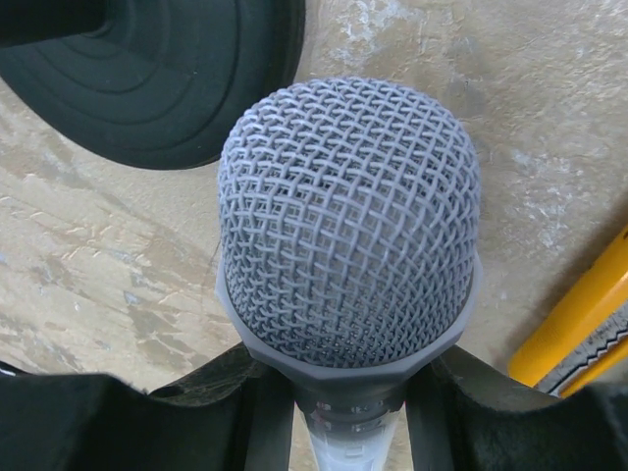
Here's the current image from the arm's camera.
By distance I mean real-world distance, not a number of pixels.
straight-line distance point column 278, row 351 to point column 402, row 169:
3.9 cm
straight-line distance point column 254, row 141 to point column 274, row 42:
6.1 cm
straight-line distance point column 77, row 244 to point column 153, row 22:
13.1 cm
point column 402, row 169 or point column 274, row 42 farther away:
Point column 274, row 42
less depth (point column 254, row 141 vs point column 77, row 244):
Point column 254, row 141
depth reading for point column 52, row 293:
24.1 cm
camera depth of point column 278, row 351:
7.7 cm
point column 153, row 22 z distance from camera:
11.9 cm
